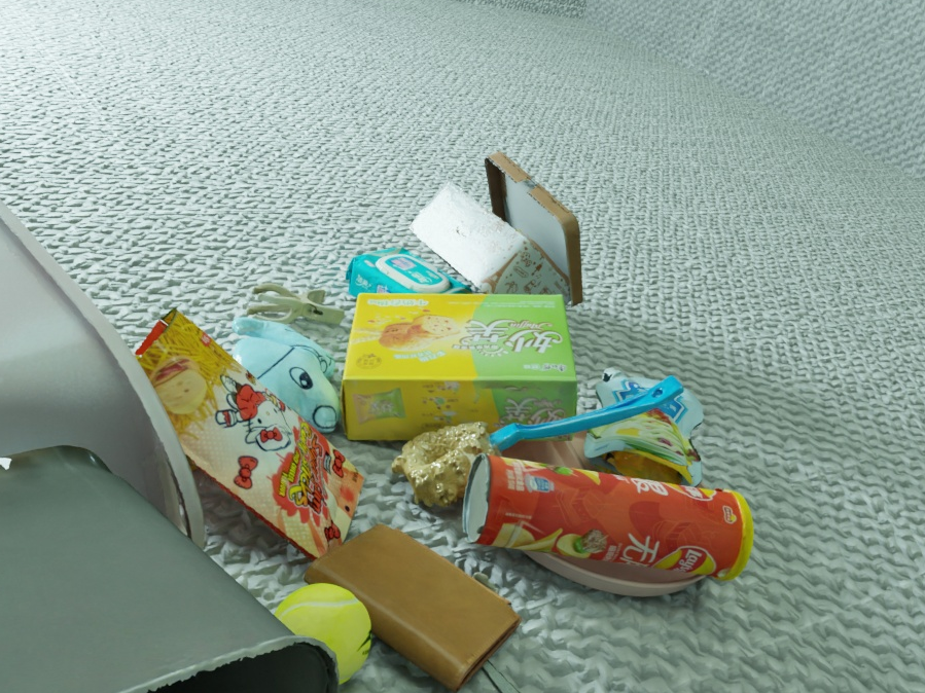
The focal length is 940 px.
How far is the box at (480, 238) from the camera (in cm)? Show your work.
Opposite edges: (445, 185), (580, 303)
Physical span parallel to the image plane ≈ 20.9 cm
Apparent span = √((580 − 445)² + (303 − 185)²) = 179 px
Distance from the camera = focal length × physical span / apparent span = 940 × 20.9 / 179 = 109.8 cm
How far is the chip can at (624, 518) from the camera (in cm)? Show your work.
Opposite edges: (465, 496), (752, 540)
Physical span parallel to the image plane ≈ 22.5 cm
Apparent span = √((752 − 465)² + (540 − 496)²) = 290 px
Distance from the camera = focal length × physical span / apparent span = 940 × 22.5 / 290 = 72.9 cm
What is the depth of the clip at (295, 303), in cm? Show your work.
Opposite edges: (250, 305), (344, 316)
Physical span parallel to the image plane ≈ 10.1 cm
Apparent span = √((344 − 250)² + (316 − 305)²) = 95 px
Distance from the camera = focal length × physical span / apparent span = 940 × 10.1 / 95 = 99.9 cm
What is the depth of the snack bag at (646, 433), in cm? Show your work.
Opposite edges: (584, 443), (702, 465)
Physical span parallel to the image plane ≈ 11.5 cm
Apparent span = √((702 − 584)² + (465 − 443)²) = 120 px
Distance from the camera = focal length × physical span / apparent span = 940 × 11.5 / 120 = 90.1 cm
